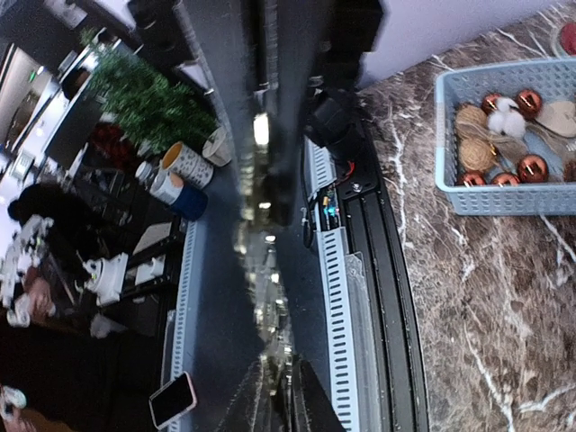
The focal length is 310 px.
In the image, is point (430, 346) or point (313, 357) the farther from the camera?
point (313, 357)

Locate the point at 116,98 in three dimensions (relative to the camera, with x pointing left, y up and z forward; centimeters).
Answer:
(35.4, 25.6, 57.2)

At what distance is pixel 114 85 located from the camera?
56.5cm

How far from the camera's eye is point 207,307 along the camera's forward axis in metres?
0.592

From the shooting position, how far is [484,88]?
36.7cm

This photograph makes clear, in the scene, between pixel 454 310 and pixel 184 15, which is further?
pixel 454 310

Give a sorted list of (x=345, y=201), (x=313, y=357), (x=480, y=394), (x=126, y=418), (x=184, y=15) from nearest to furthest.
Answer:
(x=184, y=15) < (x=480, y=394) < (x=313, y=357) < (x=345, y=201) < (x=126, y=418)

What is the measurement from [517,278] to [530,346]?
0.273ft

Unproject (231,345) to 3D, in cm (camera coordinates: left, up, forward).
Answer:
(8.6, -22.9, 51.3)

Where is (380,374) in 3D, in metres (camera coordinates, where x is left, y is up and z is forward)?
(-0.127, -0.201, 0.342)

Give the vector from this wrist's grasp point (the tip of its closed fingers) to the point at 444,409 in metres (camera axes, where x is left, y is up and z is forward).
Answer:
(-0.190, -0.172, 0.180)

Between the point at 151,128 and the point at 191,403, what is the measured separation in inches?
22.62

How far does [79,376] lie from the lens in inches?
27.78

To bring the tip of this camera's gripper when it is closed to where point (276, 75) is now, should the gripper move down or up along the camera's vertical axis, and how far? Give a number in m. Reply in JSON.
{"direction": "up", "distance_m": 0.092}

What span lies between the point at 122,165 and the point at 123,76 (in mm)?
1022

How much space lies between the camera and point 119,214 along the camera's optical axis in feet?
10.492

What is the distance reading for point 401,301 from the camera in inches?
14.88

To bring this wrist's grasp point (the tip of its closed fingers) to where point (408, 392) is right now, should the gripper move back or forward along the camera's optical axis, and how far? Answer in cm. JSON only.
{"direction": "forward", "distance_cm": 21.5}

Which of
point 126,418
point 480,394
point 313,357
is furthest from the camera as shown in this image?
point 126,418

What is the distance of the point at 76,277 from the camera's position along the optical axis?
31.24 inches

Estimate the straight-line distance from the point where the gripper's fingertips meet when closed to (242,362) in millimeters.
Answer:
438

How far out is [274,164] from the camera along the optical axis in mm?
85

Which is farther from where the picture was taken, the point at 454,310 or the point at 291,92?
the point at 454,310

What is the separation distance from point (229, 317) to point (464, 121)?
50.6cm

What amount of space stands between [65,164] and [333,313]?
2.493 feet

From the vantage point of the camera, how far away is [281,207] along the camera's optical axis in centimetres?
8.8

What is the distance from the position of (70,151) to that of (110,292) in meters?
0.421
